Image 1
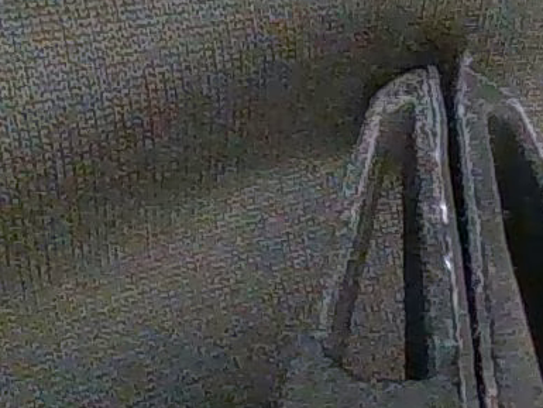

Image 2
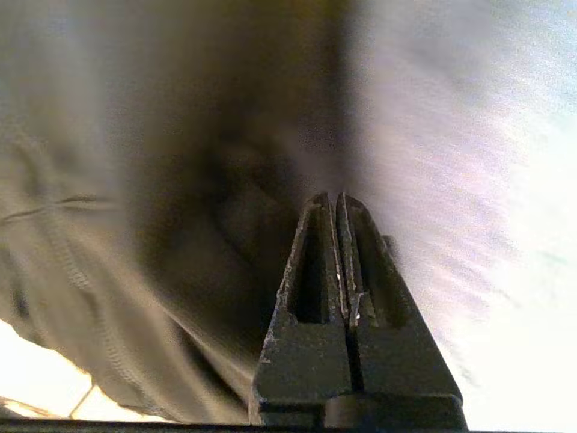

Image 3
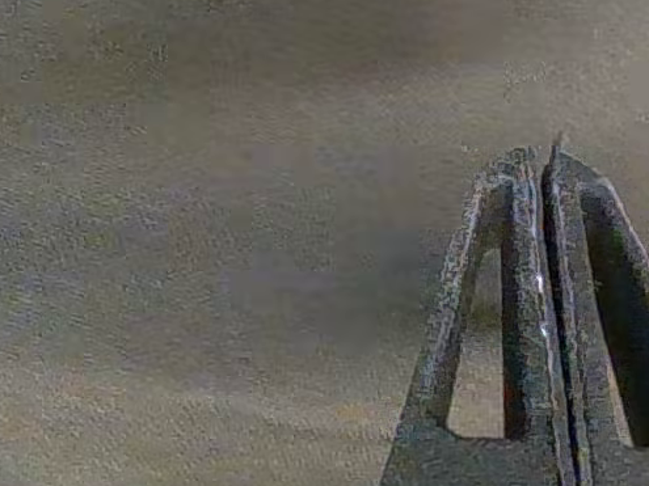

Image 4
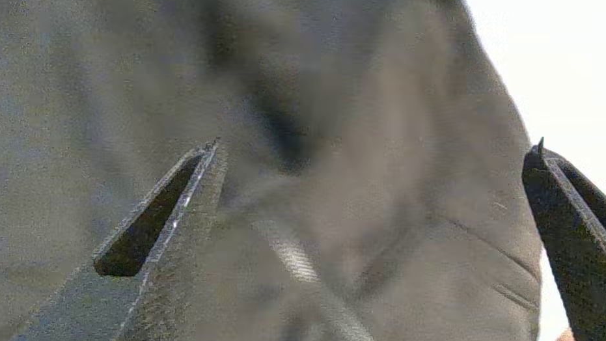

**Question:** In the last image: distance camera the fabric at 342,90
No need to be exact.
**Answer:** Roughly 0.30 m.

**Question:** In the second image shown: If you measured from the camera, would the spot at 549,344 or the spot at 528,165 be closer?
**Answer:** The spot at 528,165.

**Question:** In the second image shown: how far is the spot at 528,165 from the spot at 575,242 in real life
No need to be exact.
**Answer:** Roughly 0.03 m.

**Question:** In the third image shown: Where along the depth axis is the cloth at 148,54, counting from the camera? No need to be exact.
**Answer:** Roughly 0.12 m.

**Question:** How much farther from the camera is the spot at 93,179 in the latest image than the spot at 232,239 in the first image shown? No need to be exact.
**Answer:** 0.09 m.

